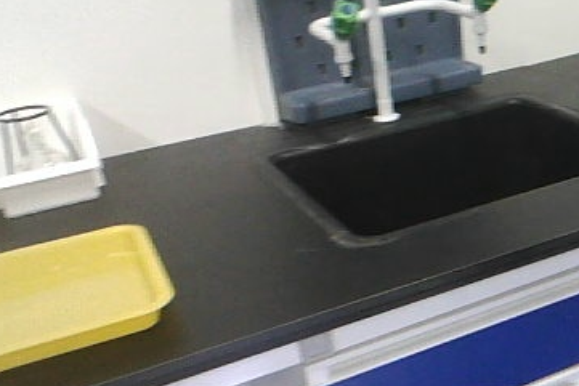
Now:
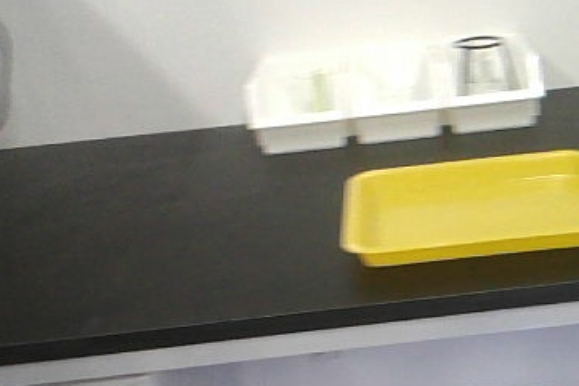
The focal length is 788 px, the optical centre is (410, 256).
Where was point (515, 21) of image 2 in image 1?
[72, 85]
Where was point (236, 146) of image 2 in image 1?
out of view
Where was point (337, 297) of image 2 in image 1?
out of view
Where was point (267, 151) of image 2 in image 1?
out of view
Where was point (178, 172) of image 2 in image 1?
out of view
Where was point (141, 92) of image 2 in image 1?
out of view
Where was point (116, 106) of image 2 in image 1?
out of view
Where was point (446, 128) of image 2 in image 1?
out of view
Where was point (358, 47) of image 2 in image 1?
out of view
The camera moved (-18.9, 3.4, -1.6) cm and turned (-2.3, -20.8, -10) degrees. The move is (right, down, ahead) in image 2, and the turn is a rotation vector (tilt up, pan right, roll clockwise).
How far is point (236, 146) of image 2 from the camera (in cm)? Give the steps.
Same point in image 1: out of view, so can't triangulate
Estimated depth ≈ 135.9 cm
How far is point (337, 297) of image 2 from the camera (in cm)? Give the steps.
Same point in image 1: out of view, so can't triangulate
Estimated depth ≈ 84.5 cm
